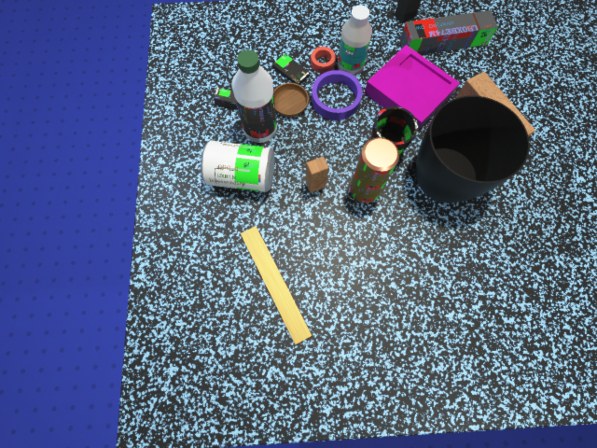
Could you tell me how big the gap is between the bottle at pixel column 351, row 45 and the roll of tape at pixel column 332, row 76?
~0.013 m
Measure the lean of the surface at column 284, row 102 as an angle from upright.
~90°
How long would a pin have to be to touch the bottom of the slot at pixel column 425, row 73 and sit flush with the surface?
~0.007 m
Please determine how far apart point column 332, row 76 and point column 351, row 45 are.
~0.066 m
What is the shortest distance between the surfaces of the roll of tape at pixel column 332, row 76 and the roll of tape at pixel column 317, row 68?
~0.016 m
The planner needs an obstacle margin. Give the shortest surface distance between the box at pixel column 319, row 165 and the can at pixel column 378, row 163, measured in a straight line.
~0.042 m
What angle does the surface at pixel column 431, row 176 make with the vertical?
~6°
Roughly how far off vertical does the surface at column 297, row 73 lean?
~90°
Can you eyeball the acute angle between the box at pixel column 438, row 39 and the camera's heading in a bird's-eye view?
~80°
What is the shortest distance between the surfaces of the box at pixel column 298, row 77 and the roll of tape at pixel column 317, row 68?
~0.015 m
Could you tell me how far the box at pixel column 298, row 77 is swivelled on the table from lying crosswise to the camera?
~42°
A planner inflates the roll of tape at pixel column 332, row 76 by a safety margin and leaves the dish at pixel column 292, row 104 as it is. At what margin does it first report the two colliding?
~0.007 m
